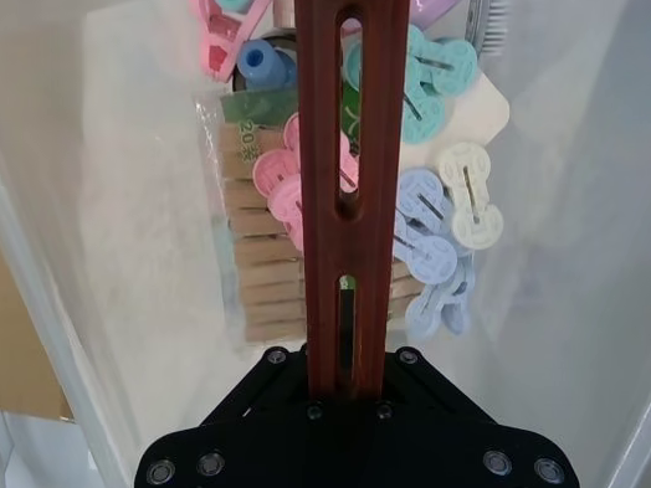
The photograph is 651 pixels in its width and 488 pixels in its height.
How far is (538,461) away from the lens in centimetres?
11.1

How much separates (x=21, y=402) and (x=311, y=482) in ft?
1.46

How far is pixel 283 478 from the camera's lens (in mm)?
106

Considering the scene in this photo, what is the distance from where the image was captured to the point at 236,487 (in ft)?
0.34

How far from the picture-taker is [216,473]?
10.6 cm

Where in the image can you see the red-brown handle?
[342,133]

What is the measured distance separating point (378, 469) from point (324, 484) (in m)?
0.01

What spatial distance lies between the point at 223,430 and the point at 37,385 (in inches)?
15.81

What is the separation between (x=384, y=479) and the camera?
0.11 meters

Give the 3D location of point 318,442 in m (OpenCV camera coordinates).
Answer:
(-0.002, 0.047, 0.114)

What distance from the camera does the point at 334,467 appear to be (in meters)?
0.11

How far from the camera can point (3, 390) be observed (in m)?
0.43

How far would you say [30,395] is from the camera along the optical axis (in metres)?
0.43

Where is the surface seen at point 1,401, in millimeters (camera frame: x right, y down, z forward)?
(-302, 147, 437)
